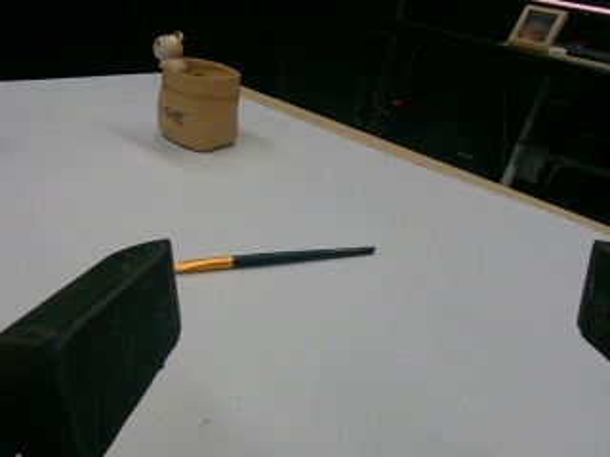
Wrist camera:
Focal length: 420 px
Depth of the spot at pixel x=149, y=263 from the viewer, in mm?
78 mm
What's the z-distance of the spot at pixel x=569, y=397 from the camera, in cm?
21.8 cm
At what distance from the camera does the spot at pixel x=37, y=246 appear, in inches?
11.0 in
